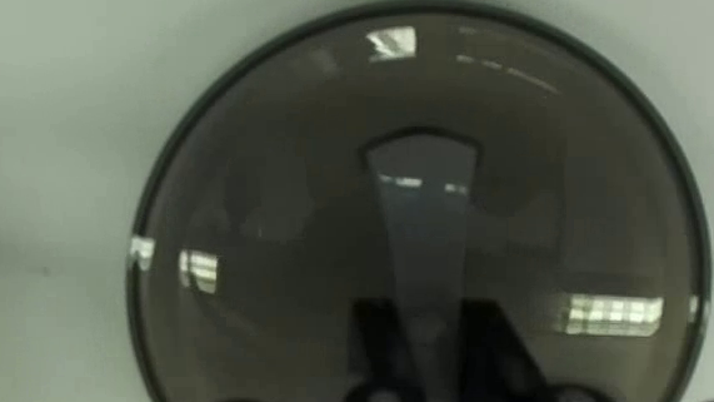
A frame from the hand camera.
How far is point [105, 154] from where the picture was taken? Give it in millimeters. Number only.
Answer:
190
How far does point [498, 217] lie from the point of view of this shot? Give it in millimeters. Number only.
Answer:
186
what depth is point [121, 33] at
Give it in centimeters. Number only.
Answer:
18.5
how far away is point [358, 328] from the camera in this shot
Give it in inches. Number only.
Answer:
6.2
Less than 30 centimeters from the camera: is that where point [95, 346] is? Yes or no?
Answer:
yes
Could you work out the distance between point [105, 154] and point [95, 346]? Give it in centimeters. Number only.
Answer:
4.4
